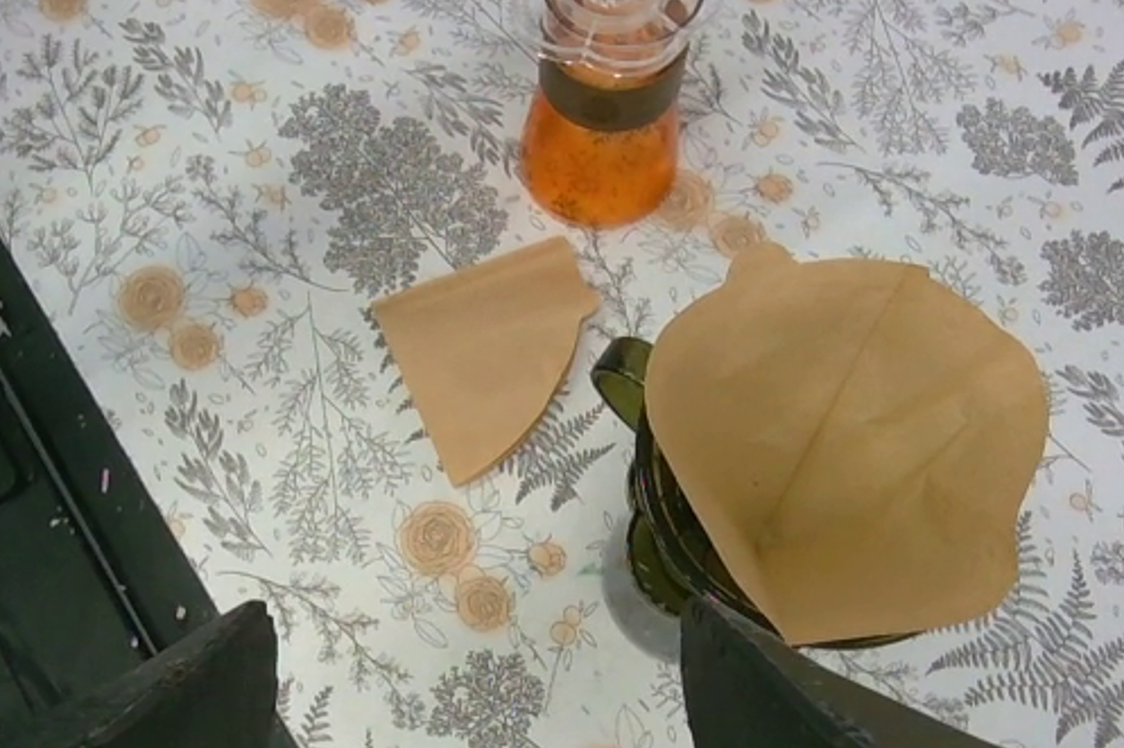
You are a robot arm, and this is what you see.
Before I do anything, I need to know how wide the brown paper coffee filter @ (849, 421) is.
approx. 9.8 centimetres
